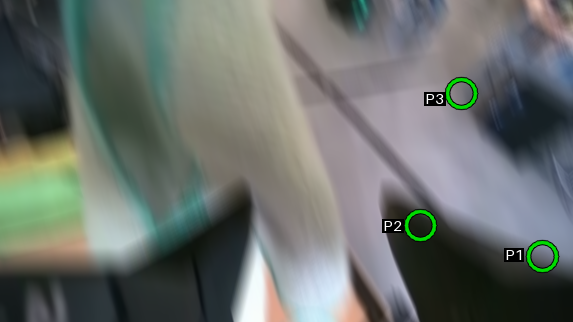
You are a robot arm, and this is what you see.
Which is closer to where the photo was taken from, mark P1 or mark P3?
Mark P1.
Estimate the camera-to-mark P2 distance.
0.08 m.
